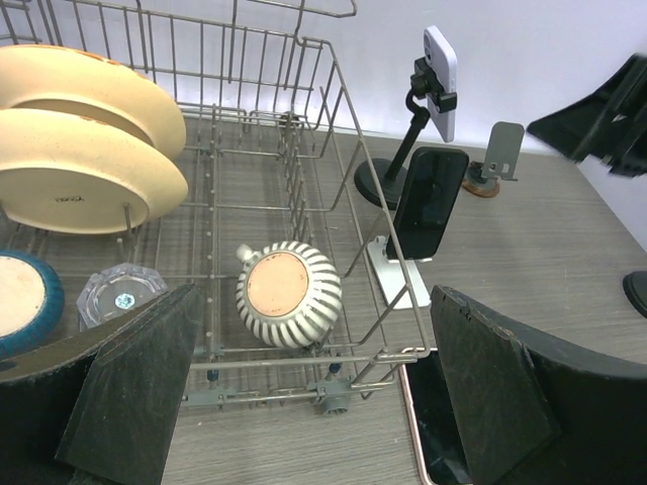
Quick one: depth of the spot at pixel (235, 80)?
609 mm.
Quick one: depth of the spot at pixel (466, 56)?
698 mm.
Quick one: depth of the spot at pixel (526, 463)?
83 mm.
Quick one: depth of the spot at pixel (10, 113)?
274 mm.
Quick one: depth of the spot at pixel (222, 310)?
456 mm.
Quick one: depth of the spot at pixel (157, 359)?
109 mm.
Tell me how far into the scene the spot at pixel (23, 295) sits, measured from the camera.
300 mm.
